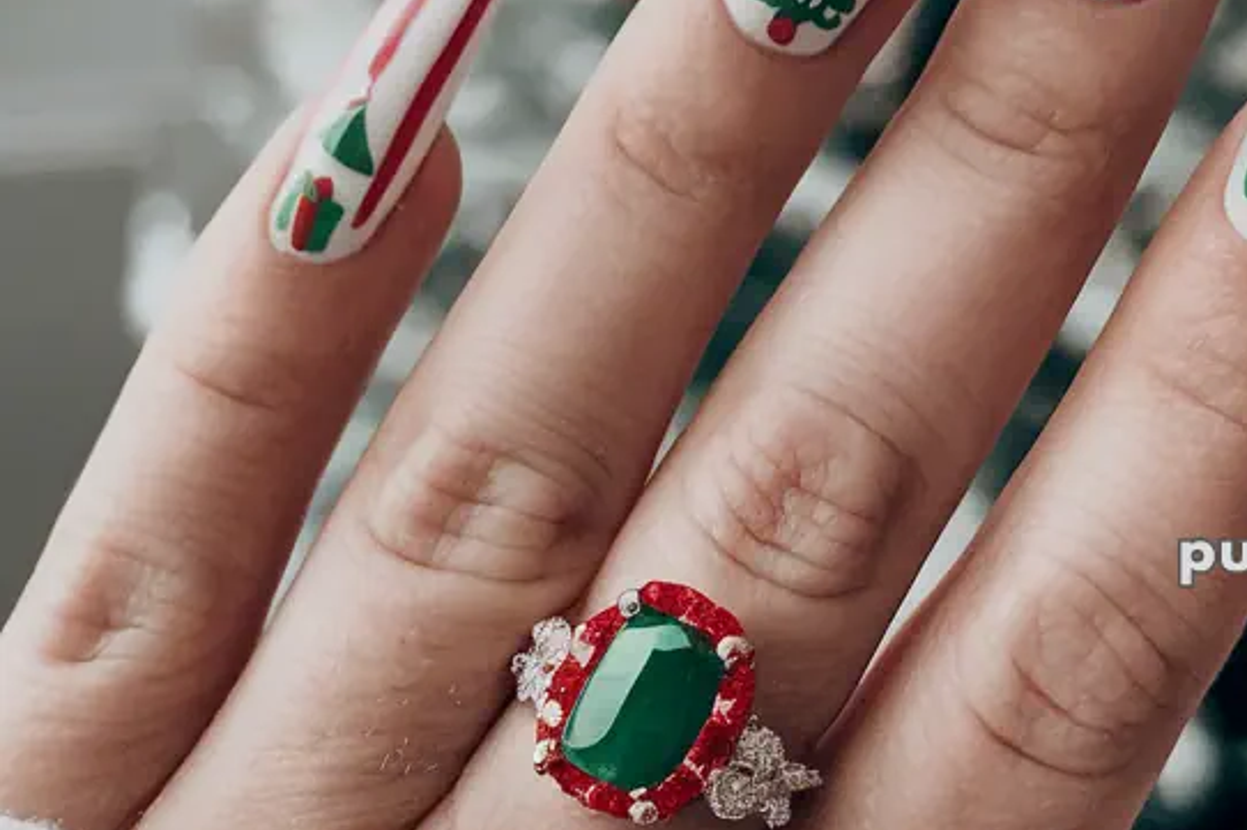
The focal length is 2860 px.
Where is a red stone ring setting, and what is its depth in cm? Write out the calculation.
Position in the image: (656, 713)
Opposite edges: (532, 640), (799, 794)
Apparent span = sqrt((799 - 532)^2 + (794 - 640)^2) = 308 px
Real span ≈ 1.8 cm
Depth = focal length * real span / apparent span = 2860 * 1.8 / 308 = 16.7 cm
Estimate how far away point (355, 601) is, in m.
0.18
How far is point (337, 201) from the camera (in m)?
0.17
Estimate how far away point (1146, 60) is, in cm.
17.2
